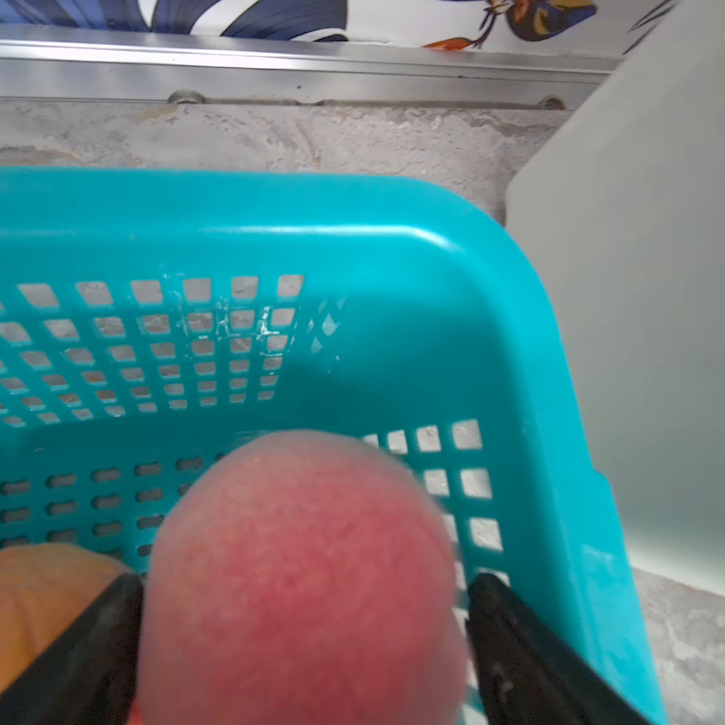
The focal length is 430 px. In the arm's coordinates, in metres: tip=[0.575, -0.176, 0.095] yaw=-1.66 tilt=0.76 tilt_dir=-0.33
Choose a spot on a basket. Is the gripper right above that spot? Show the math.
Basket: pixel (172, 217)
Going straight down, the gripper lands at: (310, 599)
Gap right in the picture ≈ -0.032 m
Gap up in the picture ≈ 0.068 m
Picture right, in the arm's axes = (cos(yaw), sin(yaw)) = (cos(-1.66), sin(-1.66)) = (-0.089, -0.996)
Picture up, in the arm's axes = (-sin(yaw), cos(yaw)) = (0.996, -0.089)
Move = gap right · picture right + gap up · picture up = -0.032 · (-0.089, -0.996) + 0.068 · (0.996, -0.089) = (0.071, 0.026) m
New position = tip + move = (0.575, -0.176) + (0.071, 0.026) = (0.646, -0.150) m
Distance to move = √(0.071² + 0.026²) = 0.076 m
Lined up (within 0.02 m)? 0.076 ≥ 0.02, so no
